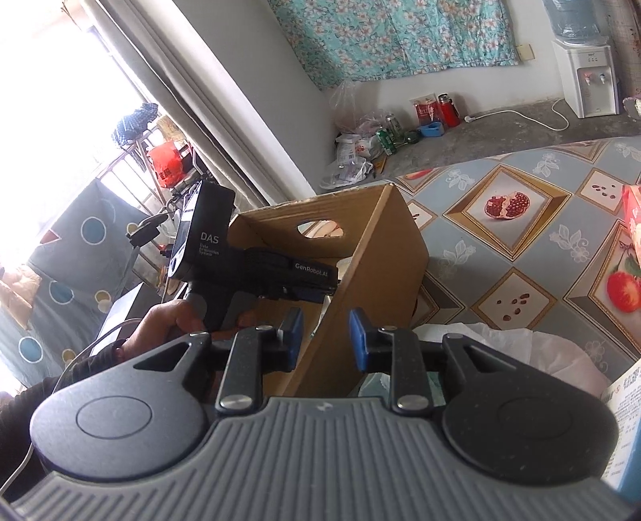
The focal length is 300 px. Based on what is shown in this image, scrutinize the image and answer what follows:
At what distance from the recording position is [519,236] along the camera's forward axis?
0.318 meters

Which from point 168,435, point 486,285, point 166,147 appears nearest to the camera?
point 168,435

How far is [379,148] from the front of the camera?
1.640m

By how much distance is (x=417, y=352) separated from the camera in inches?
3.13

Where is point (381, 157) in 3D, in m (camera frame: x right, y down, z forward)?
(0.314, -0.507, 1.637)

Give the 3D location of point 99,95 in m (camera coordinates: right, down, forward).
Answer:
(-2.089, -1.388, 1.888)

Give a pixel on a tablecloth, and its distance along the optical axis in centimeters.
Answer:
[521,225], 32.7 centimeters

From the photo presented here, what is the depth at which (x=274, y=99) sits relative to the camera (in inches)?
57.28

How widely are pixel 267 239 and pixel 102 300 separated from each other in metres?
2.125

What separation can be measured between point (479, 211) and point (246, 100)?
4.299 ft

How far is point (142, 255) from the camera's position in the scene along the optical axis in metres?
2.090

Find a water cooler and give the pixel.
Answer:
(585, 76)

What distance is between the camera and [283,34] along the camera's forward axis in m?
1.489

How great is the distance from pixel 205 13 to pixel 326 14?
660 mm

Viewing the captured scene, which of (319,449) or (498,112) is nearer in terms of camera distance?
(319,449)

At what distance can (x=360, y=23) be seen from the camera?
1279mm

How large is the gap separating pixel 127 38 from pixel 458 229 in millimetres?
1809

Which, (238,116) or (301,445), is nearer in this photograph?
(301,445)

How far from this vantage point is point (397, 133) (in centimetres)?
163.1
